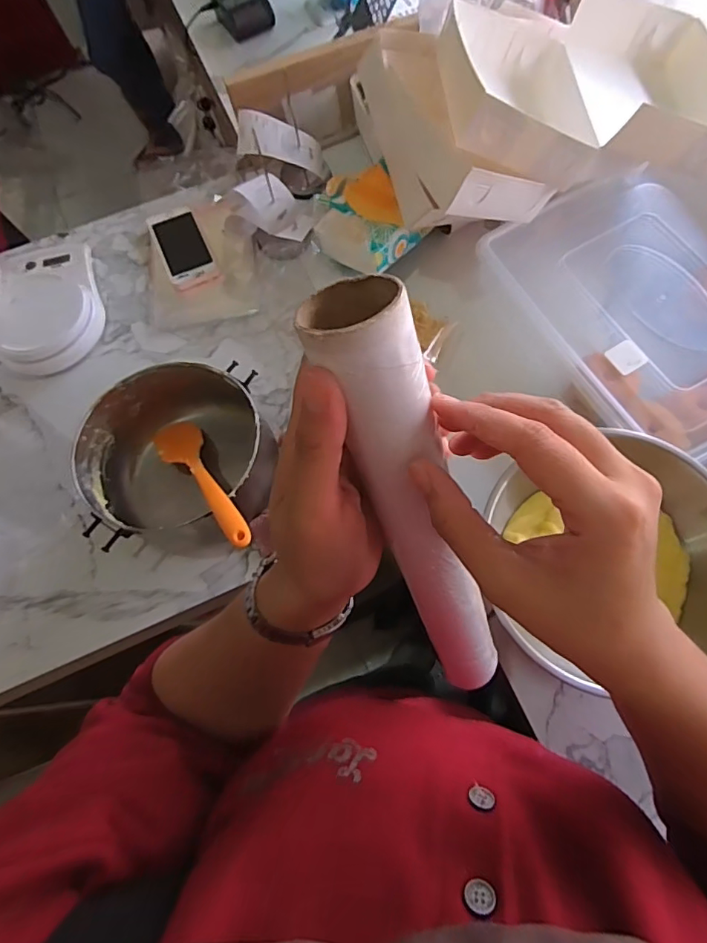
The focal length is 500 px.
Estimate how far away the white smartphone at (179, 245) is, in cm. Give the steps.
Edge pixels: (165, 215), (200, 285)
Actual size across the view ≈ 11.0 cm
Size in pixels = √((200 - 165)² + (285 - 215)²) = 78 px
Depth = focal length · actual size / size in pixels = 500 · 11.0 / 78 = 70.5 cm
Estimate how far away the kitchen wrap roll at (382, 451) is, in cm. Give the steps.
Edge pixels: (340, 280), (476, 688)
Actual size across the view ≈ 24.0 cm
Size in pixels = √((476 - 340)² + (688 - 280)²) = 430 px
Depth = focal length · actual size / size in pixels = 500 · 24.0 / 430 = 27.9 cm
